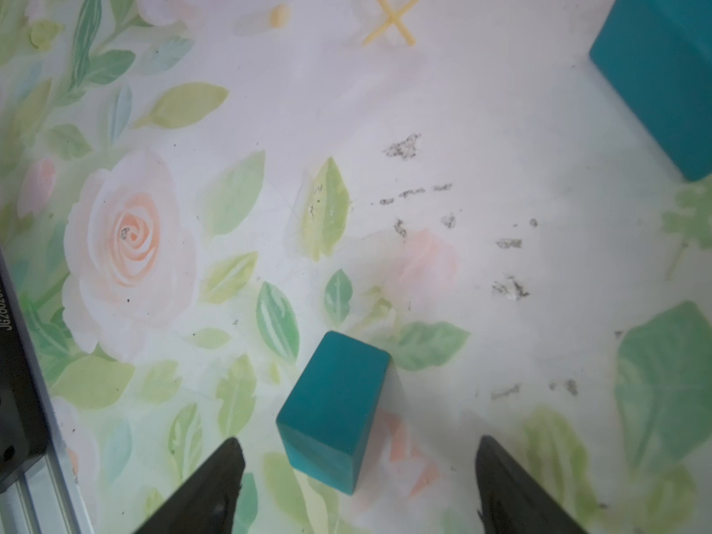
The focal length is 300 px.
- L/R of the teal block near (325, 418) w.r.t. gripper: left
